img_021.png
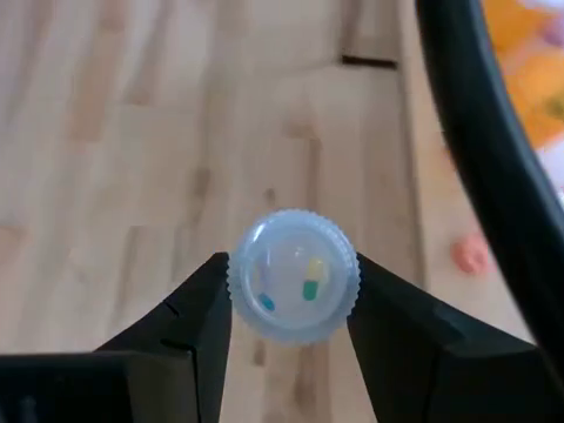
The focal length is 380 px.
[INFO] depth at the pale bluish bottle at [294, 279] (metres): 0.088
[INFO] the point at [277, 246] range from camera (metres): 0.089
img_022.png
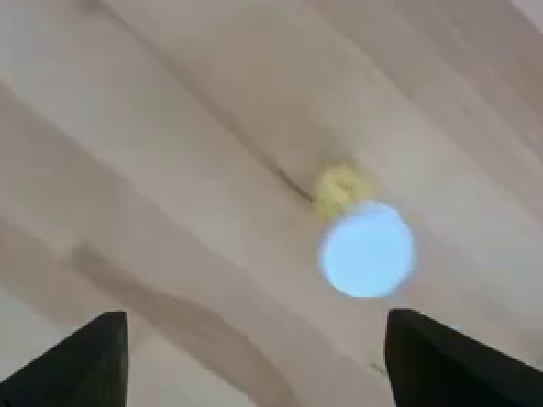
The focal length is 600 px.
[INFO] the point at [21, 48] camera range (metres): 0.211
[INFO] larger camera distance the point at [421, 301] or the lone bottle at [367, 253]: point at [421, 301]
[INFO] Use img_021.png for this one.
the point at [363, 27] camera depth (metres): 0.480
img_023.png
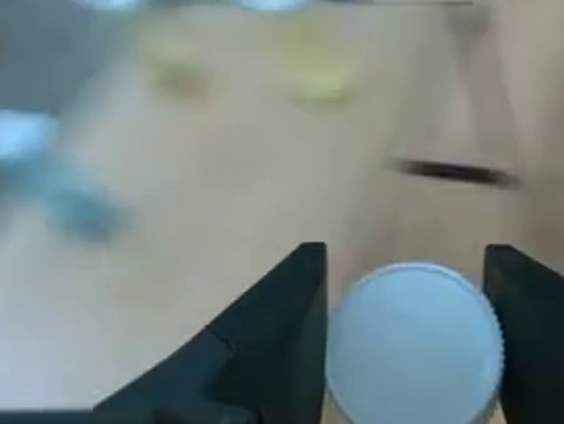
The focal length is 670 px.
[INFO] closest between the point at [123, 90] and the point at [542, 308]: point at [542, 308]
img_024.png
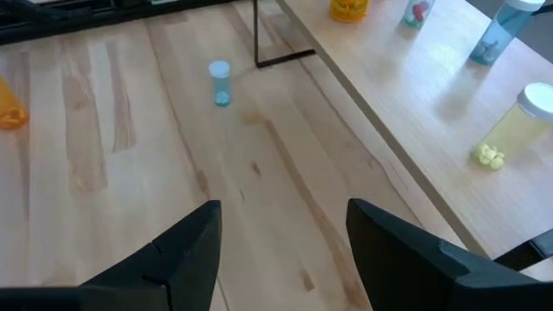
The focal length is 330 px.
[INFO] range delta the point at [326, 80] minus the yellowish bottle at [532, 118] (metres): 0.307
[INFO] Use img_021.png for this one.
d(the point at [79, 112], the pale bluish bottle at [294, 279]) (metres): 0.383
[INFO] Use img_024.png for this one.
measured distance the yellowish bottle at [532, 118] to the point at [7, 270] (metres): 0.457
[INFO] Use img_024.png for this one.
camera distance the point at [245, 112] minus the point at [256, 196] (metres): 0.077
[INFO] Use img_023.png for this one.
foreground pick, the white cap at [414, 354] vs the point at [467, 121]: white cap at [414, 354]
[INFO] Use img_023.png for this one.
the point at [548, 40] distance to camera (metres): 0.483
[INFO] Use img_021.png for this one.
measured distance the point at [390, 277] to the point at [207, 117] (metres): 0.349
